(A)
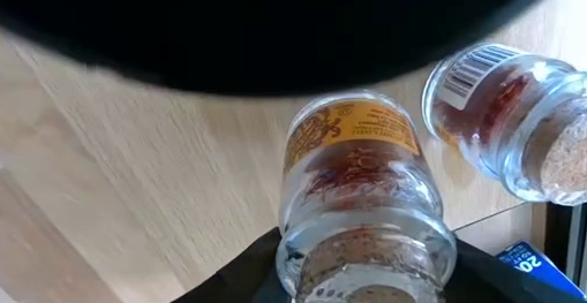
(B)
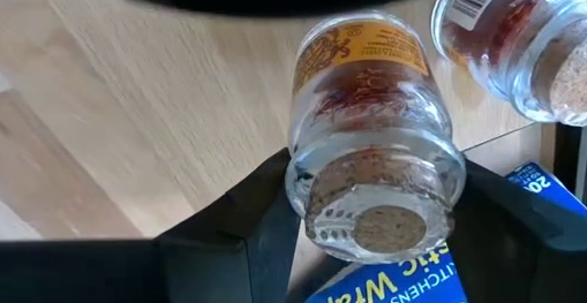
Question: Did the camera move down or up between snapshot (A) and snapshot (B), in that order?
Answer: Down.

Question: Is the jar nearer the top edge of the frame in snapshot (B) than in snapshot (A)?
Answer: Yes.

